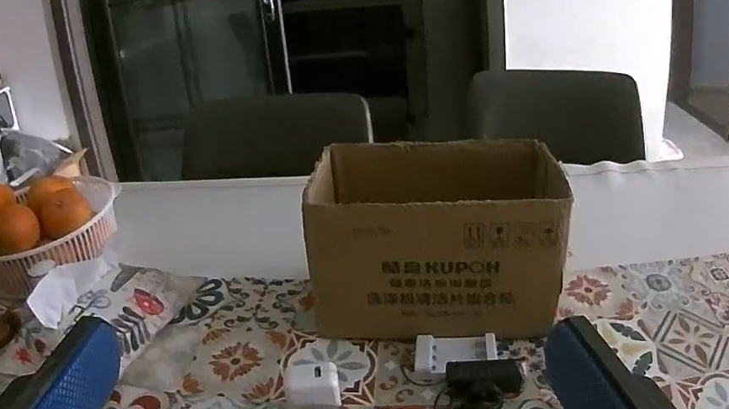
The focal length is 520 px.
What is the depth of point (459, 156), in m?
0.54
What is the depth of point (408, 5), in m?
1.76
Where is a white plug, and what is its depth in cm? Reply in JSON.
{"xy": [314, 382], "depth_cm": 39.0}
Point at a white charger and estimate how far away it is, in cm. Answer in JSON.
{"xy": [454, 351], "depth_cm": 44.9}
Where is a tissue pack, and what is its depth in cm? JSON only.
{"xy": [103, 301], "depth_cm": 47.5}
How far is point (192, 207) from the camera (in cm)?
81.1
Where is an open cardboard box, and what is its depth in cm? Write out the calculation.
Position in the image: (435, 242)
Endpoints: (305, 241), (567, 237)
Span in pixels = √((567 - 305)² + (241 - 237)²) = 262 px
True span ≈ 22.4 cm
Depth = focal length × true span / span in pixels = 520 × 22.4 / 262 = 44.5 cm
